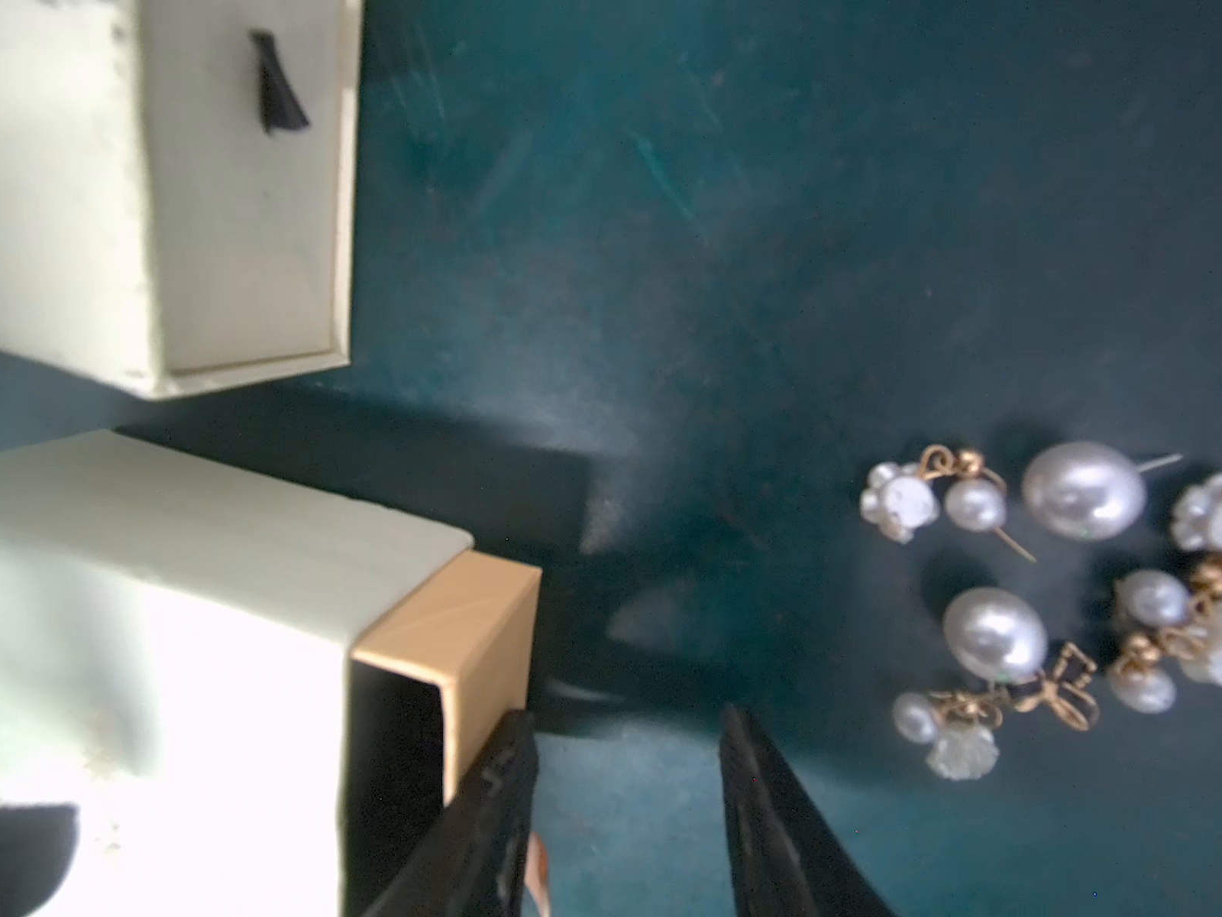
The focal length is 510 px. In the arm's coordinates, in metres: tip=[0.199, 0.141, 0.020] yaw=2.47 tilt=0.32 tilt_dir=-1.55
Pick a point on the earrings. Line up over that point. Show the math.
Earrings: pixel (1153, 598)
Going straight down, the gripper lands at: (622, 698)
Error right in the image ≈ 0.087 m
Error up in the image ≈ 0.031 m
Image right, in the arm's axes = (cos(yaw), sin(yaw)) = (cos(2.47), sin(2.47)) = (-0.783, 0.622)
Image up, in the arm's axes = (-sin(yaw), cos(yaw)) = (-0.622, -0.783)
Move = error right × image right + error up × image up = 0.087 × (-0.783, 0.622) + 0.031 × (-0.622, -0.783) = (-0.087, 0.030) m
Goal = tip + move = (0.199, 0.141) + (-0.087, 0.030) = (0.112, 0.171) m
Length of the move = √((-0.087)² + 0.030²) = 0.092 m
Lined up already (within 0.02 m)? 0.092 ≥ 0.02, so no
